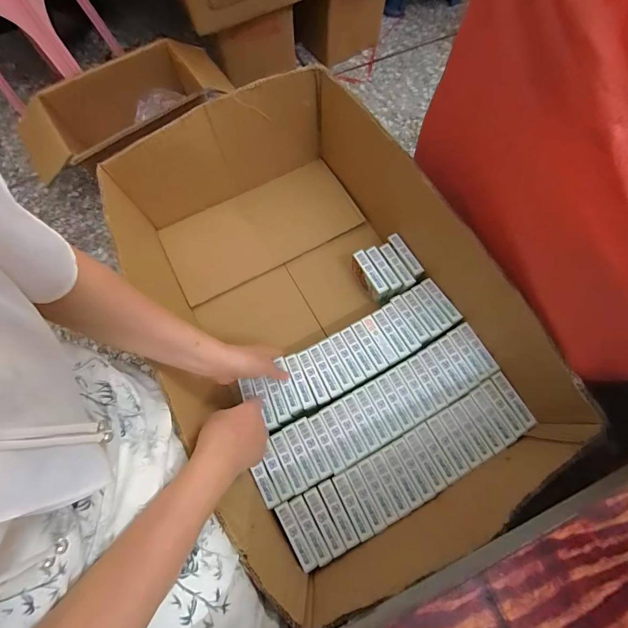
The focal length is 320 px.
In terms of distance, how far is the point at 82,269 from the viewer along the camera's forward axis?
1.057 ft

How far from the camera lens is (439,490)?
0.470 meters

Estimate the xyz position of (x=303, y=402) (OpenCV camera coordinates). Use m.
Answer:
(-0.017, 0.141, 0.510)

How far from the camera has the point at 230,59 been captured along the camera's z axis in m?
1.153

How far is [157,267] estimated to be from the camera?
2.285ft

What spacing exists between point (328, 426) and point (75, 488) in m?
0.337

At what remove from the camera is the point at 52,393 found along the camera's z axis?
22.0 cm

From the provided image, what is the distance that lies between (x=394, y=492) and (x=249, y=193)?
2.516ft

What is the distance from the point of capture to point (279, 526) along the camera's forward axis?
460 millimetres

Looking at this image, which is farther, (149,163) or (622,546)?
(149,163)

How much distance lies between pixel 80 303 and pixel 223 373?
0.181 meters

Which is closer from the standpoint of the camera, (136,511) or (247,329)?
(136,511)

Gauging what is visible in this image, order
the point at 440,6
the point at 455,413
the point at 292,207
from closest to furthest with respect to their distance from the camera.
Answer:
the point at 455,413
the point at 292,207
the point at 440,6

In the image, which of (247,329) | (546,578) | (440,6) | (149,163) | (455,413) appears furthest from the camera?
(440,6)

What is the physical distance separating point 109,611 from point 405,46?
1775 millimetres

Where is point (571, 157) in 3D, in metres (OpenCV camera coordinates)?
(0.320, -0.194, 0.400)

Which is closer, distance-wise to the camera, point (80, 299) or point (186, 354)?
point (80, 299)

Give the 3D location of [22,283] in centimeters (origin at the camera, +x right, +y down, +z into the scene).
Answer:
(-20.6, -2.2, 22.7)

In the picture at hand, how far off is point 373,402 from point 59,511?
1.279 ft

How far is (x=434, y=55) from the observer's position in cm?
129.7

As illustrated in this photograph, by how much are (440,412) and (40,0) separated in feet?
4.547

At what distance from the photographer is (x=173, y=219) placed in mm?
699

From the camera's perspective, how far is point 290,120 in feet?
2.050
